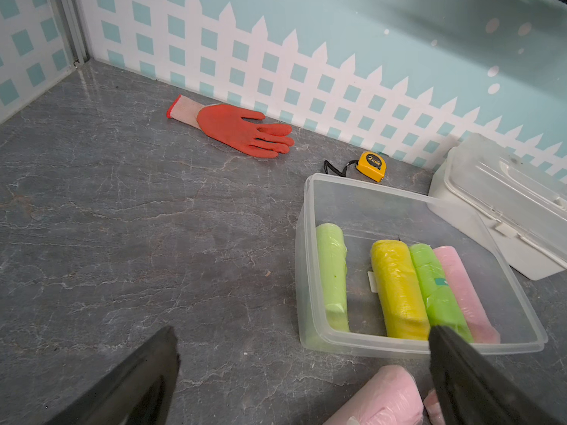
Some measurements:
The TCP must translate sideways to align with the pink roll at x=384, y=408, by 8.0 cm to the right.
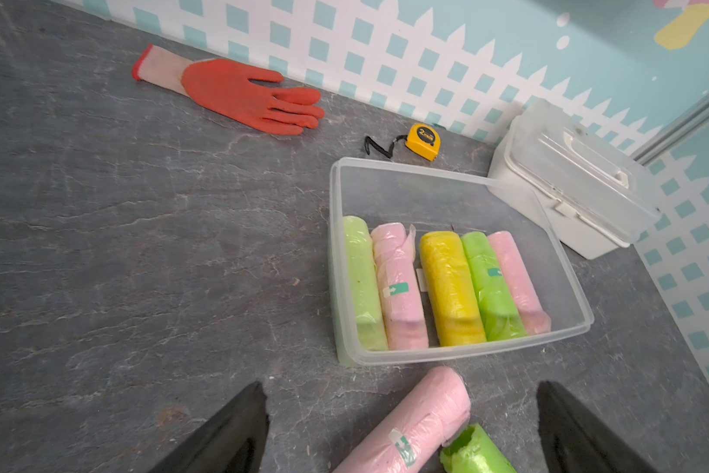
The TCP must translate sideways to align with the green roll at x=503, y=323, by 12.3 cm to the right.
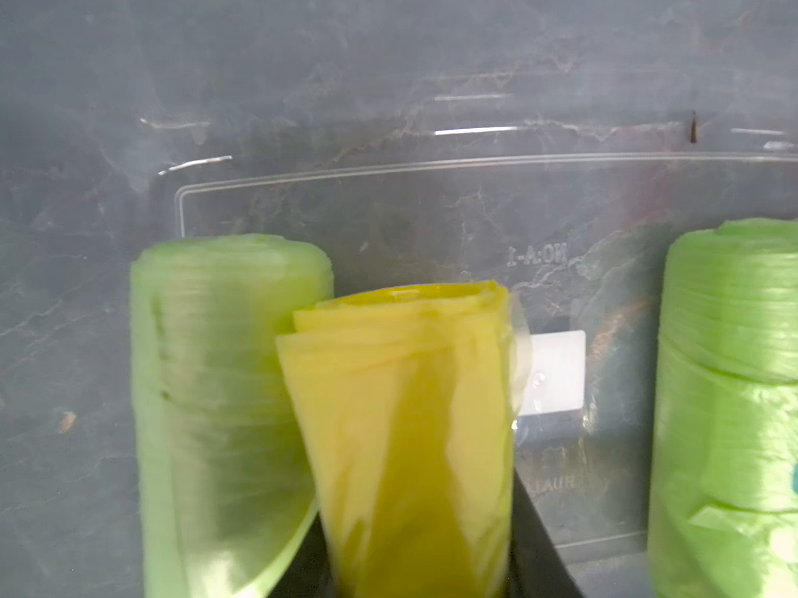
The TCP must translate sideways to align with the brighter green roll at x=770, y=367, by 9.8 cm to the right.
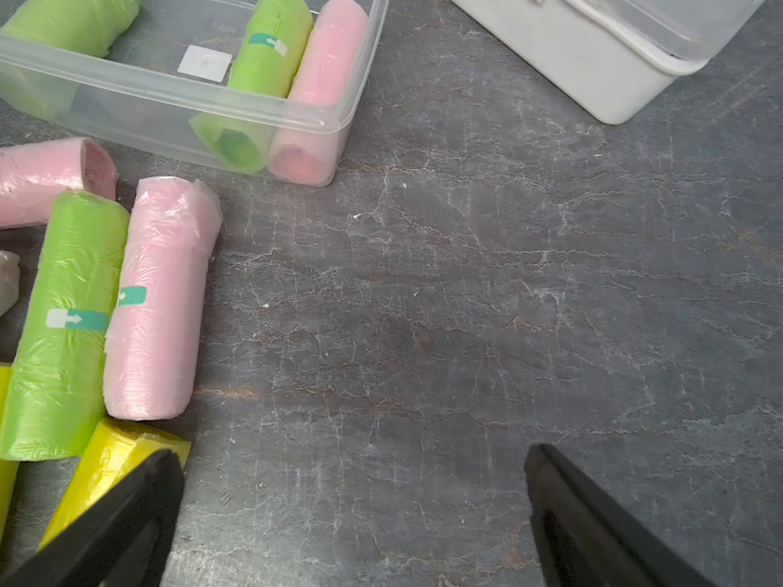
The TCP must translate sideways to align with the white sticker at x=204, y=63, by 13.3 cm to the left.
